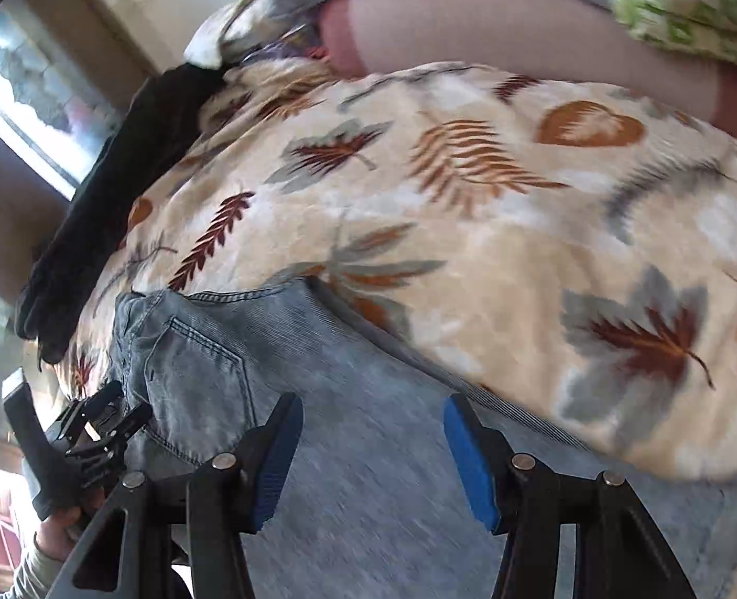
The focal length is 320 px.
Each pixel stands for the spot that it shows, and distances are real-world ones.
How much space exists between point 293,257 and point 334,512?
0.726 ft

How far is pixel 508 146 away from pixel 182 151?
0.58m

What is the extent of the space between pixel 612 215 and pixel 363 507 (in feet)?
0.97

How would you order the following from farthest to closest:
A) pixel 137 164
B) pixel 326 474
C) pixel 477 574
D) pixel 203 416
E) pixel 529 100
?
pixel 137 164
pixel 529 100
pixel 203 416
pixel 326 474
pixel 477 574

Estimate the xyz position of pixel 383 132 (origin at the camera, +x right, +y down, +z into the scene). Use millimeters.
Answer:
(18, -201, 350)

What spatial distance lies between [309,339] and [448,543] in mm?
168

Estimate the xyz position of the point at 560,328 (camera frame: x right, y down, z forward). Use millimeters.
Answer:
(129, 18, 189)

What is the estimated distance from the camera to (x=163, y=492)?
0.201 feet

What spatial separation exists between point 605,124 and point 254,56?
2.198 ft

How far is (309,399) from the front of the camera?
0.22 meters

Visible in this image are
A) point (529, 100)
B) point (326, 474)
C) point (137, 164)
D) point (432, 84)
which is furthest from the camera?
point (137, 164)

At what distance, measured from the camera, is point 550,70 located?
336 mm

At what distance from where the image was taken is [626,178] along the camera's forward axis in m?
0.22

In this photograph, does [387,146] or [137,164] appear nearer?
[387,146]

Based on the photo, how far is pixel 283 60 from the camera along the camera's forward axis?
1.666 feet

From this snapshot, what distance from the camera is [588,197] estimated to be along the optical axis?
0.731 feet

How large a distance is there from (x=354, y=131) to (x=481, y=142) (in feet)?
0.54

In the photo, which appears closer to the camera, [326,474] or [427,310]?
[326,474]

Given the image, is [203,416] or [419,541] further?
[203,416]

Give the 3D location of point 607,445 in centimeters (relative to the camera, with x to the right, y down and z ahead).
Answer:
(15.1, 9.0, 14.6)

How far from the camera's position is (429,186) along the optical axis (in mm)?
288

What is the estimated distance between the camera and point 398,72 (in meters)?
0.43

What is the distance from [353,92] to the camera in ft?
1.43
